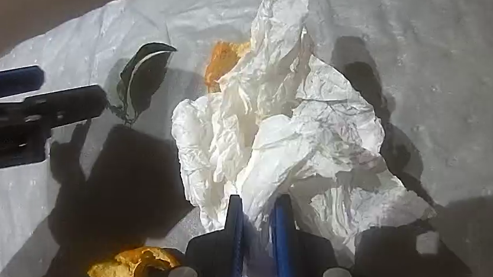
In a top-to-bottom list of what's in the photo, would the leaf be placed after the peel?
no
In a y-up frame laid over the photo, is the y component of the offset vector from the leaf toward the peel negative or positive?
negative
